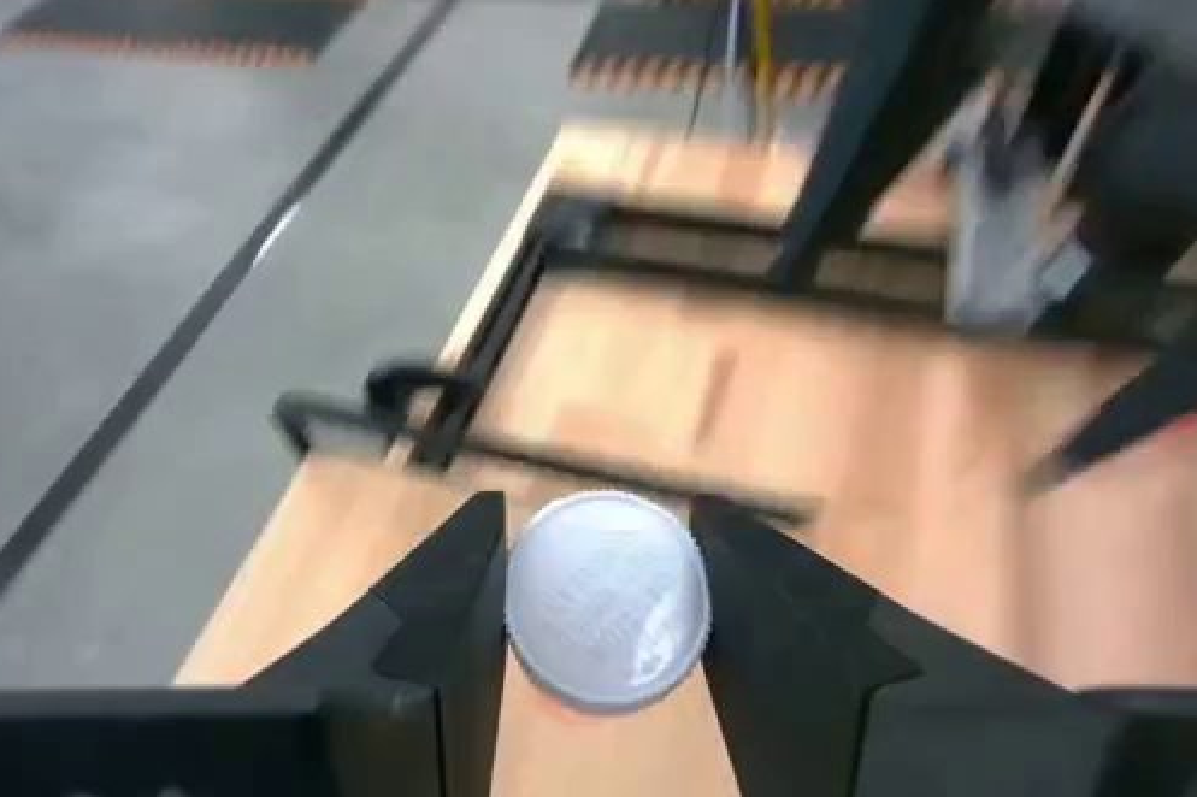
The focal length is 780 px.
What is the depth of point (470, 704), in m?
0.076
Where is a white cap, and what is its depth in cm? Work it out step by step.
Location: (610, 600)
Edges: (608, 489), (608, 713)
Span in pixels = 713 - 489 = 224 px
True span: about 2.6 cm
Depth = focal length * true span / span in pixels = 780 * 2.6 / 224 = 9.1 cm
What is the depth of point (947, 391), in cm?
48.2
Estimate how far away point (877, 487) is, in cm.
44.8
